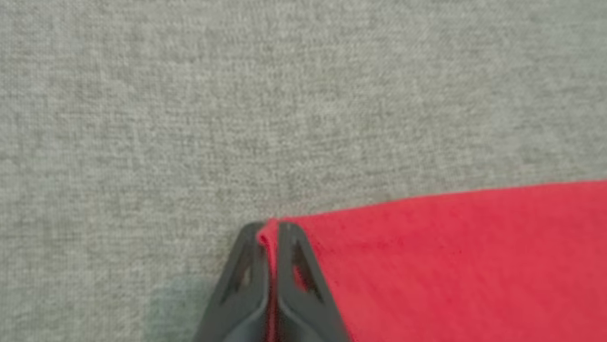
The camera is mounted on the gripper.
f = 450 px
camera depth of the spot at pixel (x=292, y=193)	9.1 cm
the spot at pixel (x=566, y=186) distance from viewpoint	10.7 cm
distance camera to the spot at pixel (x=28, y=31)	9.2 cm
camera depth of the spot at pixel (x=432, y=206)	9.8 cm
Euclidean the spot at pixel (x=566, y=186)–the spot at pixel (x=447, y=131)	3.1 cm
